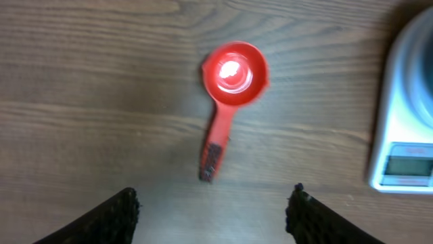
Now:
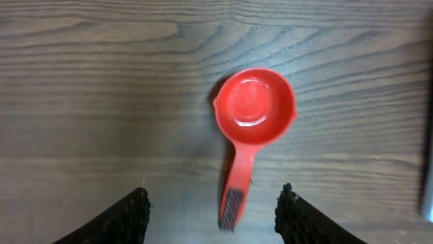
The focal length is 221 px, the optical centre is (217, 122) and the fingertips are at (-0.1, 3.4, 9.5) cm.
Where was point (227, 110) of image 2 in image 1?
[213, 76]
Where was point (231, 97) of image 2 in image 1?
[217, 66]
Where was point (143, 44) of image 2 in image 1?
[149, 17]
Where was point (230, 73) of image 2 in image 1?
[219, 47]
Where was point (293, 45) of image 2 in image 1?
[272, 31]
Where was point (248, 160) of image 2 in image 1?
[227, 118]
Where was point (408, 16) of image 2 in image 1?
[365, 17]
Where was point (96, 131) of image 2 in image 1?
[102, 86]
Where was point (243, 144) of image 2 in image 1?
[224, 104]
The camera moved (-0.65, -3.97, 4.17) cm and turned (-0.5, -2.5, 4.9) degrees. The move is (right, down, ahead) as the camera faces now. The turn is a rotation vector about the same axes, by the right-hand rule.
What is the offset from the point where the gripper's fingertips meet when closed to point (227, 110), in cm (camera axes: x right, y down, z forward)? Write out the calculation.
Match in image 1: (213, 76)
Lens distortion: small
With the camera's turn undone = (213, 76) rotated by (0.5, 2.5, -4.9) degrees = (219, 74)
Shift in y = 74 - 110 = -36 px
Pixels from centre = 74 - 122 = -48 px
Depth = (focal length · move down - pixels from centre · move ahead) / shift = (221 · (-3.97) - (-48) · 4.17) / (-36) = (-877.37 - (-200.16)) / (-36) = -677.21 / (-36) = 18.8 cm
Right of the camera = (x - centre x) · depth / focal length = (227 - 217) · 18.8 / 221 = 0.9 cm
Down from the camera = (y - centre y) · depth / focal length = (110 - 122) · 18.8 / 221 = -1.0 cm
From the fingertips = (right, down, depth) - fingertips = (0.9, -1.0, 18.8) - (-0.1, 3.4, 9.5) = (1.0, -4.4, 9.3) cm
Between the fingers? no
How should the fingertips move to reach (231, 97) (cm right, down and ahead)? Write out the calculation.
Match in image 1: (217, 66)
Lens distortion: small
With the camera's turn undone = (217, 66) rotated by (0.5, 2.5, -4.9) degrees = (222, 64)
Shift in y = 64 - 97 = -33 px
Pixels from centre = 64 - 122 = -58 px
Depth = (focal length · move down - pixels from centre · move ahead) / shift = (221 · (-3.97) - (-58) · 4.17) / (-33) = (-877.37 - (-241.86)) / (-33) = -635.51 / (-33) = 19.3 cm
Right of the camera = (x - centre x) · depth / focal length = (231 - 217) · 19.3 / 221 = 1.2 cm
Down from the camera = (y - centre y) · depth / focal length = (97 - 122) · 19.3 / 221 = -2.2 cm
From the fingertips = (right, down, depth) - fingertips = (1.2, -2.2, 19.3) - (-0.1, 3.4, 9.5) = (1.3, -5.6, 9.8) cm
Between the fingers? no
